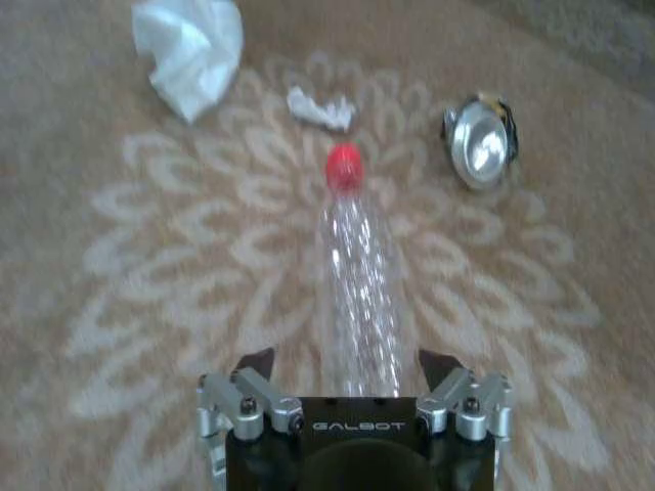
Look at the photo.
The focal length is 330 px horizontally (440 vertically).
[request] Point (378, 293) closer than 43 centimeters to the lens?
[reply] Yep
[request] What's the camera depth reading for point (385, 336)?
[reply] 23.2 centimeters
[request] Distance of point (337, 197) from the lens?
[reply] 28.4 centimeters
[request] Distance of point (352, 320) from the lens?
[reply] 23.6 centimeters
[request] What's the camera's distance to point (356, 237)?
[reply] 26.6 centimeters
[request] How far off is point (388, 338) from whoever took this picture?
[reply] 23.2 centimeters
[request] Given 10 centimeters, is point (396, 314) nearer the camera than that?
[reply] Nope
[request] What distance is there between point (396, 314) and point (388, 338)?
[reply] 1.7 centimeters
